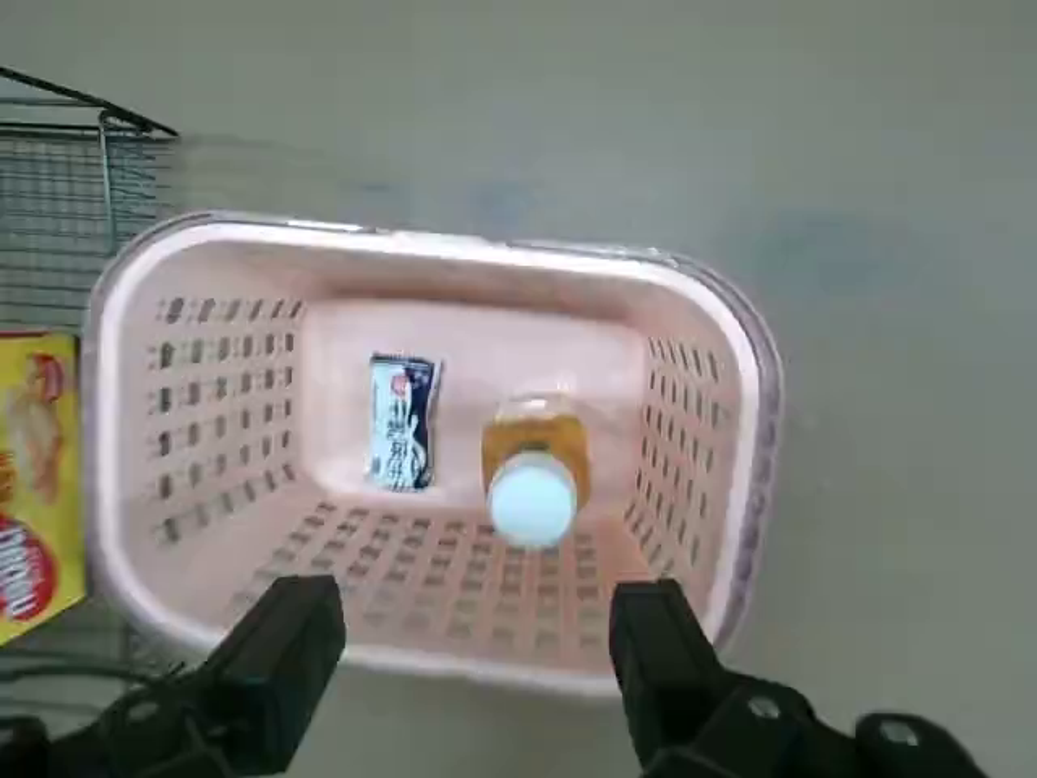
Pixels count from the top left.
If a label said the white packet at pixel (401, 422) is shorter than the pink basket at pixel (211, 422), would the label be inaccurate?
No.
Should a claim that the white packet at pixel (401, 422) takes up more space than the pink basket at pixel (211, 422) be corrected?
Yes.
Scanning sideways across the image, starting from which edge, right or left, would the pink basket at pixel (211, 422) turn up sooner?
Left.
